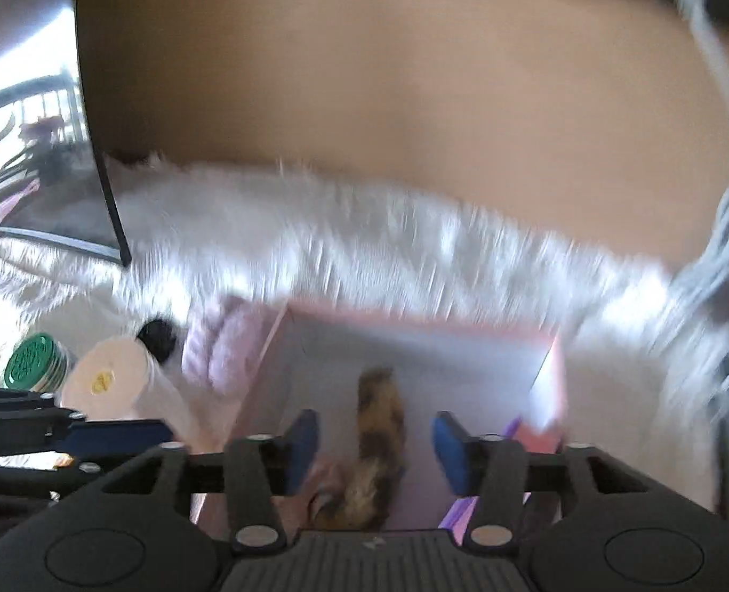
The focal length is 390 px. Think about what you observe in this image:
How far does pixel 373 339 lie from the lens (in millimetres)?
283

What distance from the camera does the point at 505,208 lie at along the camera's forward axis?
31.8 centimetres

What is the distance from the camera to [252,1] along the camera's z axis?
266mm

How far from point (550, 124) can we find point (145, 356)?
12.37 inches

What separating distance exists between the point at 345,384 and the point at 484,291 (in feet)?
0.440

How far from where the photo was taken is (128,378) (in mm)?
186

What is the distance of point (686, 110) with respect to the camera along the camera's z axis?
196mm

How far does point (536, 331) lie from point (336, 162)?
0.739 ft

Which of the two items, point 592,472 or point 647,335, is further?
point 647,335

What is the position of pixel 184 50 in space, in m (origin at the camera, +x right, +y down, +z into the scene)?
(-0.180, -0.249, 0.314)

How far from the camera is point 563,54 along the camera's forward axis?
219 mm

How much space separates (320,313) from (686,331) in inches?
11.86

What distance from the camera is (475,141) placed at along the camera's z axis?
0.292 metres

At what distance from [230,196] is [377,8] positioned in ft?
0.679

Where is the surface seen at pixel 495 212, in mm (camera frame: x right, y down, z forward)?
(111, -73, 323)

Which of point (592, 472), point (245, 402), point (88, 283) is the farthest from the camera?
point (88, 283)

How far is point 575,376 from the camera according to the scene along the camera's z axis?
0.273 m

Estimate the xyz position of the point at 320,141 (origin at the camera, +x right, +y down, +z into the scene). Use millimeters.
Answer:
(-40, -140, 341)

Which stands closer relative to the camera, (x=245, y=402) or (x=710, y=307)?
(x=245, y=402)

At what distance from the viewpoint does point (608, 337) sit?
288mm

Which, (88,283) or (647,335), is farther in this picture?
(88,283)

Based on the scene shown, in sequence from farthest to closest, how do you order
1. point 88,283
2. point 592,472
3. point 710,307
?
point 88,283
point 710,307
point 592,472

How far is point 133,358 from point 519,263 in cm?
29.6
